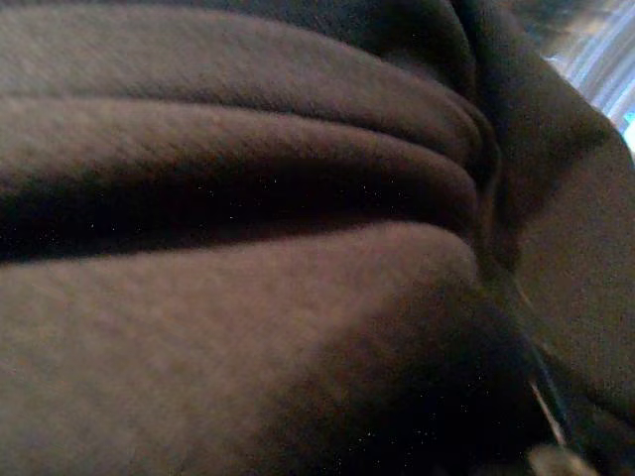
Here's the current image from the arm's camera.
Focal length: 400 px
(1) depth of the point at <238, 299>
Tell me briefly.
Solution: The depth is 2.6 in.
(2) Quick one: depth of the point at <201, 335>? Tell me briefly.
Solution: Approximately 2.5 in.
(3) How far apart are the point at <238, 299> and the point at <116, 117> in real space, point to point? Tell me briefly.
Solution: About 1.4 in, straight-line.
